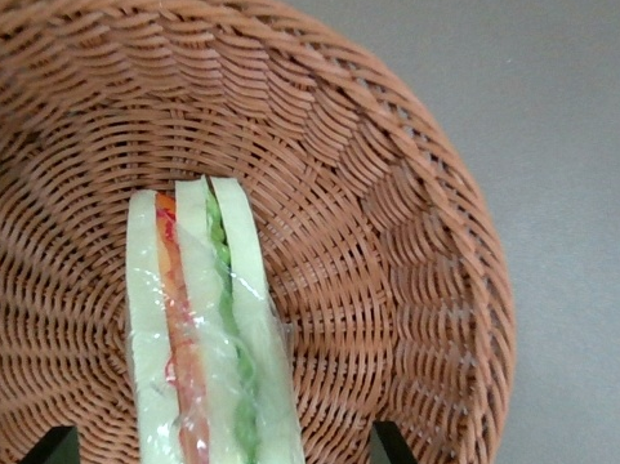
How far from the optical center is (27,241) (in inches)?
8.94

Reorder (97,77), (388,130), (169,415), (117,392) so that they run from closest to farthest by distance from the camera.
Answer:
1. (169,415)
2. (388,130)
3. (97,77)
4. (117,392)

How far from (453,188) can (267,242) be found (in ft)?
0.276

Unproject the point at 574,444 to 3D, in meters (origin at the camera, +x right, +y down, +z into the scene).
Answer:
(0.138, 0.111, 0.255)

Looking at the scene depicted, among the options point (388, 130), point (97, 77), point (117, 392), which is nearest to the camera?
point (388, 130)

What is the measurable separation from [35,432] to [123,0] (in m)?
0.201

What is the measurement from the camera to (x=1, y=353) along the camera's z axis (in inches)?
9.11

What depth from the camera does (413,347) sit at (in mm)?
226

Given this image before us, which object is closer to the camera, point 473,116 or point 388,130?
point 388,130

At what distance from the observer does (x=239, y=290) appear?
174 millimetres

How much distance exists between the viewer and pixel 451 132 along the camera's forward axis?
0.792 ft

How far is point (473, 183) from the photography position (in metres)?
0.188

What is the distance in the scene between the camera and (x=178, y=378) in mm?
150

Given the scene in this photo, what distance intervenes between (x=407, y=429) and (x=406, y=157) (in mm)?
123

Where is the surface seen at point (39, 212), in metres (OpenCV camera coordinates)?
(-0.124, -0.009, 0.227)

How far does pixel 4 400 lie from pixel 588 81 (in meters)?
0.318

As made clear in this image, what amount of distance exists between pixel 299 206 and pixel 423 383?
96mm

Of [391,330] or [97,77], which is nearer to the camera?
[97,77]

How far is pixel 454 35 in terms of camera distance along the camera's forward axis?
0.780 ft

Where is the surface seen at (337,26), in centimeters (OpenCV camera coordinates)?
(1.2, -9.4, 23.7)

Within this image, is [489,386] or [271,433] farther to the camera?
[489,386]

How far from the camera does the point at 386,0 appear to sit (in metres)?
0.236

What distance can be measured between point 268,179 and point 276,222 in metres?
0.019
